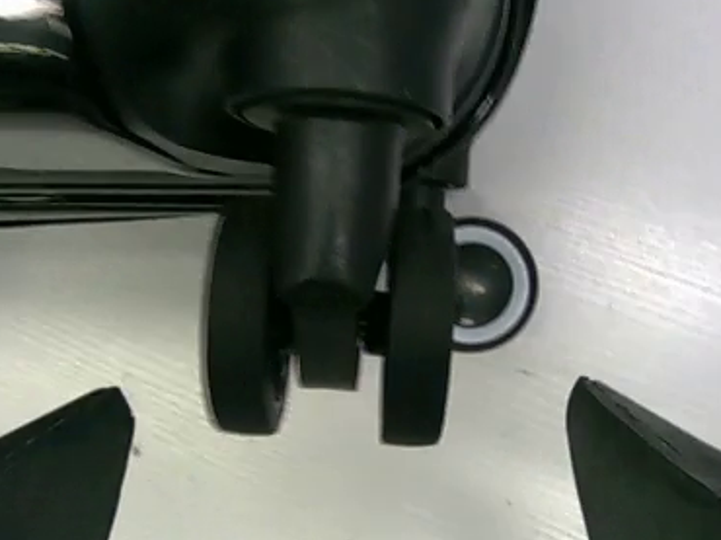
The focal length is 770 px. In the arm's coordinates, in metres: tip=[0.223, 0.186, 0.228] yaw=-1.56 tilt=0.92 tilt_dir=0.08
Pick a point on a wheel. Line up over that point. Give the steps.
Wheel: pixel (246, 357)
Where the gripper would land: (347, 399)
Gap right in the image ≈ -0.016 m
Gap up in the image ≈ 0.008 m
Image right, in the arm's axes = (cos(yaw), sin(yaw)) = (cos(-1.56), sin(-1.56)) = (0.011, -1.000)
Image up, in the arm's axes = (-sin(yaw), cos(yaw)) = (1.000, 0.011)
Move = gap right × image right + gap up × image up = -0.016 × (0.011, -1.000) + 0.008 × (1.000, 0.011) = (0.008, 0.016) m
New position = tip + move = (0.223, 0.186) + (0.008, 0.016) = (0.231, 0.202) m
Length of the move = √(0.008² + 0.016²) = 0.018 m
Lined up before moving (within 0.02 m)? 0.018 < 0.02, so yes
